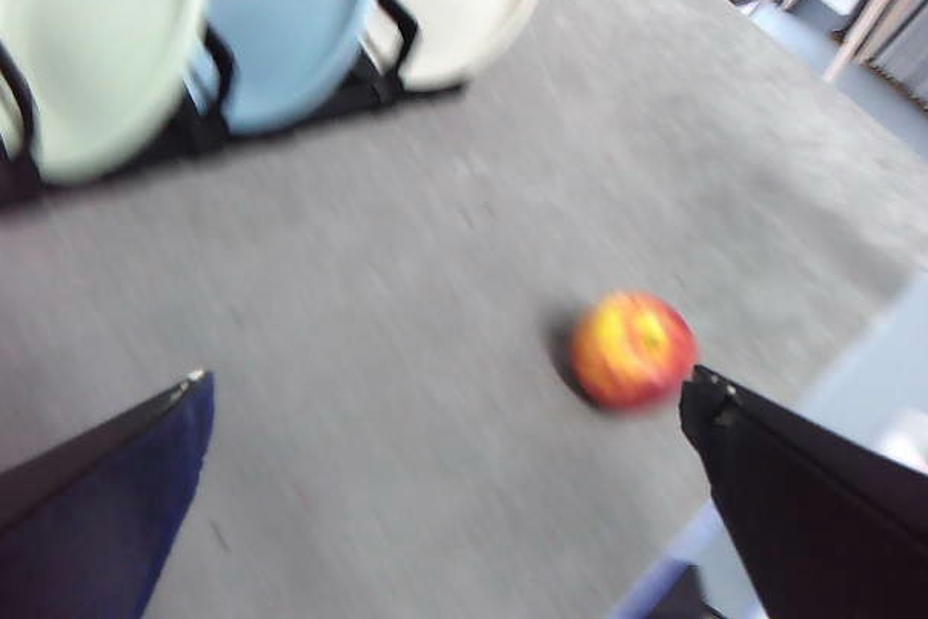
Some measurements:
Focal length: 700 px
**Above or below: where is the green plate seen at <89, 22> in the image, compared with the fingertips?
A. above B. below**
A

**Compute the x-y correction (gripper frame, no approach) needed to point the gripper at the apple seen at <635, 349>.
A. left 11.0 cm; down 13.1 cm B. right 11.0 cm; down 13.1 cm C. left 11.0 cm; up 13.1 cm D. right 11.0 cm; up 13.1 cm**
B

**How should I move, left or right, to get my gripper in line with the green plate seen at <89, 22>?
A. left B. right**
A

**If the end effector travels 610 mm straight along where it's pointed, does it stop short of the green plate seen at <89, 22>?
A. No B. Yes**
A

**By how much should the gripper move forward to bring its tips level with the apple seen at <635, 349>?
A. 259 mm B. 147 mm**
A

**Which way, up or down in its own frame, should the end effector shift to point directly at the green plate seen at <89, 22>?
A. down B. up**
B

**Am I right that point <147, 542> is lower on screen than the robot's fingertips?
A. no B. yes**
B

